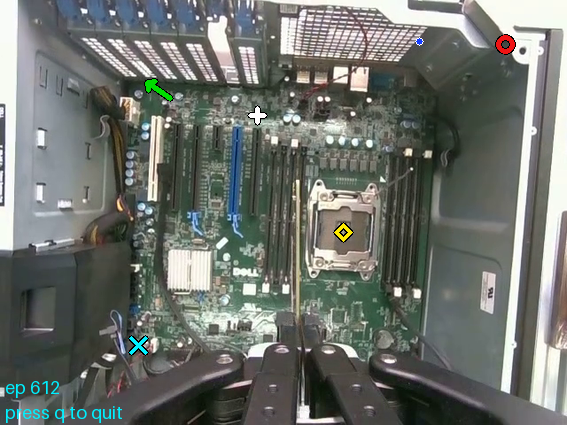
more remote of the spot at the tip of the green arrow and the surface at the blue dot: spot at the tip of the green arrow
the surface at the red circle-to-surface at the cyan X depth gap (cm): 14.7
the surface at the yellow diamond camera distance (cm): 36.8
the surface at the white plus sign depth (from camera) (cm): 36.5
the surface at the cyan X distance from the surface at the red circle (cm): 41.8
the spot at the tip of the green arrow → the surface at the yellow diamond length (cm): 25.9
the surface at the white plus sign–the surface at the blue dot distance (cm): 16.6
